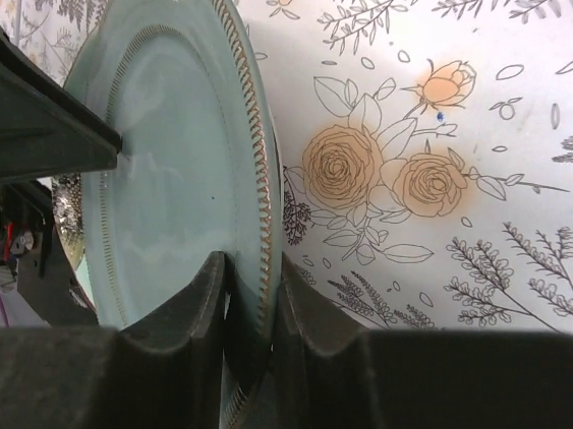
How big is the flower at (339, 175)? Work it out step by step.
True size ≈ 3.8 cm
Endpoints: (334, 208), (347, 127)
Apparent size = √((347 − 334)² + (208 − 127)²) = 82 px
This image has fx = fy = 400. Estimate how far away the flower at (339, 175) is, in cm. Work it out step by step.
Distance = focal length × true size / apparent size = 400 × 3.8 / 82 = 18.5 cm
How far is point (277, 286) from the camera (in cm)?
11.4
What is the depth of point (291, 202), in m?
0.204
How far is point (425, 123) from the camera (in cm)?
16.1
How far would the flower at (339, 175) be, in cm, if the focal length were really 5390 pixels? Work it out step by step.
Distance = focal length × true size / apparent size = 5390 × 3.8 / 82 = 249.8 cm
